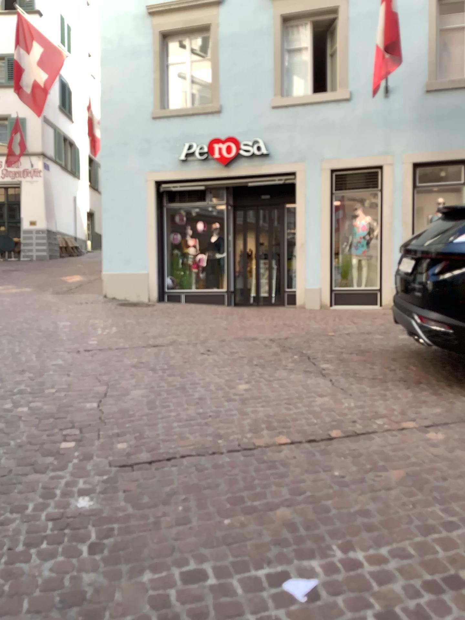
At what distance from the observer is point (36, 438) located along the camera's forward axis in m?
3.34

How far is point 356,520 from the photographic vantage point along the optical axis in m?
2.39

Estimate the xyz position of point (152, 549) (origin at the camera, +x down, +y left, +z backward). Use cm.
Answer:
(104, 35, -220)

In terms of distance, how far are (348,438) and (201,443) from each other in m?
0.96

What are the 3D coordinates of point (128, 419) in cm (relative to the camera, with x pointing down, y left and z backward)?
(80, 75, -367)

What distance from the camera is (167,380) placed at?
4.57 m

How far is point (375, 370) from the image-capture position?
15.9ft

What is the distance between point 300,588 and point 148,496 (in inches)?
39.3

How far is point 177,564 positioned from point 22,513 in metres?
0.88

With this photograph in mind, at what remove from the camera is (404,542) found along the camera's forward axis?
7.25ft

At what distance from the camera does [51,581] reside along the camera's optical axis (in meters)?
2.01

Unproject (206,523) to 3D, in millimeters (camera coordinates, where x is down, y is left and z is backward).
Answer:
(1008, 130, -2398)

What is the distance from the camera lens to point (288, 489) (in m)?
2.70

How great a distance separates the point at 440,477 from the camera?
279cm

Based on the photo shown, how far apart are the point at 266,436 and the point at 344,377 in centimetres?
147

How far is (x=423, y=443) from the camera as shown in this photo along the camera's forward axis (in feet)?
10.6
